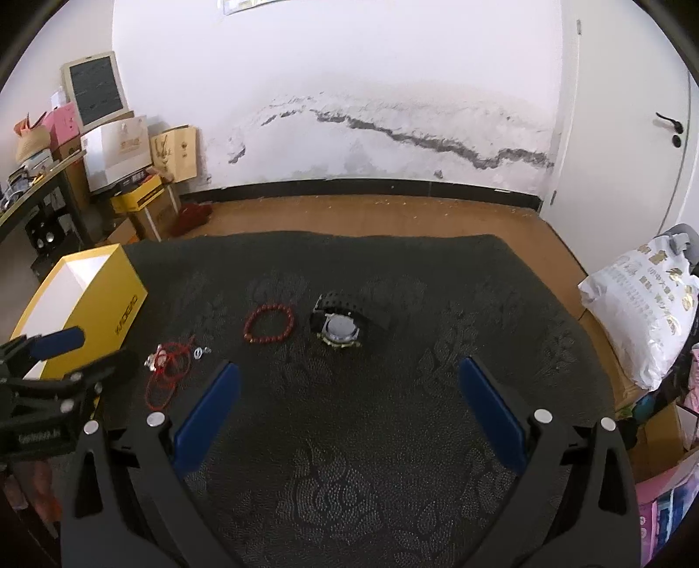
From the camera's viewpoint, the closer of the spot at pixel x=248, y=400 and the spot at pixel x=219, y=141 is the spot at pixel x=248, y=400.
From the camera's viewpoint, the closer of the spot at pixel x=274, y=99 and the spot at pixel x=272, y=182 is the spot at pixel x=274, y=99.
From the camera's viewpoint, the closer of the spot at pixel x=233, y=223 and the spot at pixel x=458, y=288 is the spot at pixel x=458, y=288.
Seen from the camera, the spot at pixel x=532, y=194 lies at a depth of 1.42m.
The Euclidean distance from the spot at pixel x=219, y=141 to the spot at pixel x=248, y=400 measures 1.63m.
